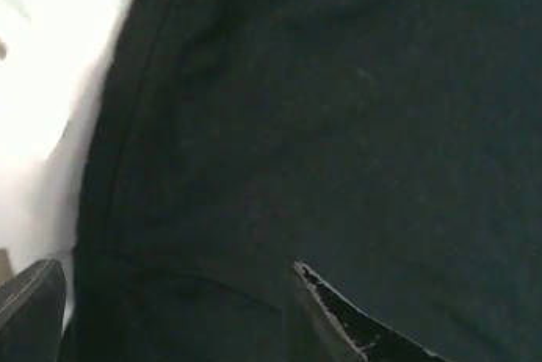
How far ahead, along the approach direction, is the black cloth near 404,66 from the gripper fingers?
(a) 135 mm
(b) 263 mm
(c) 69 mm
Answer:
a
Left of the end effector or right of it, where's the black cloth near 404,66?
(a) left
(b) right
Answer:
b
